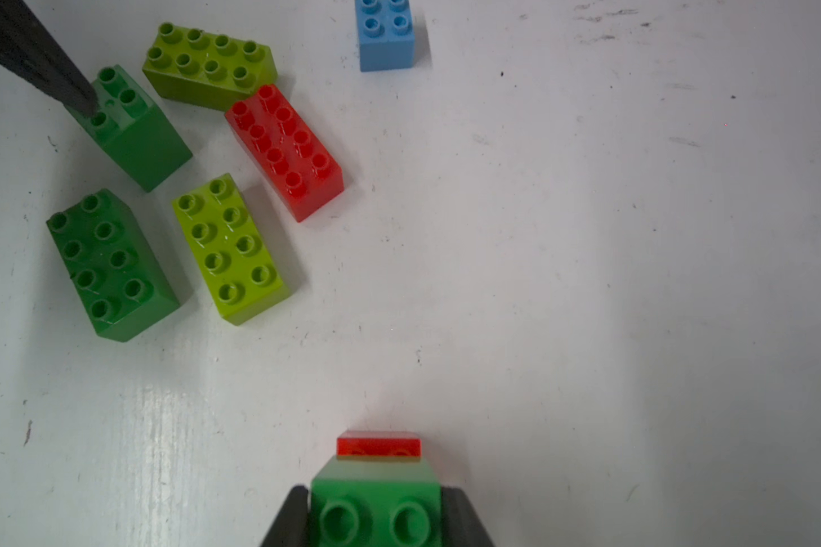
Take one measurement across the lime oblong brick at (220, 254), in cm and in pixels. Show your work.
Actual span ≈ 3.1 cm
Edge pixels: (198, 266), (260, 235)
Span in the image = √((260 − 198)² + (266 − 235)²) = 69 px
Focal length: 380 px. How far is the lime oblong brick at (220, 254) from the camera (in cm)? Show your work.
Depth = focal length × actual span / span in the image = 380 × 3.1 / 69 = 17.1 cm
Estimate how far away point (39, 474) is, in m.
0.173
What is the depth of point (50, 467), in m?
0.174
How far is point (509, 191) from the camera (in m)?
0.212
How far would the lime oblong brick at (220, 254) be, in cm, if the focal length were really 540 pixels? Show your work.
Depth = focal length × actual span / span in the image = 540 × 3.1 / 69 = 24.3 cm
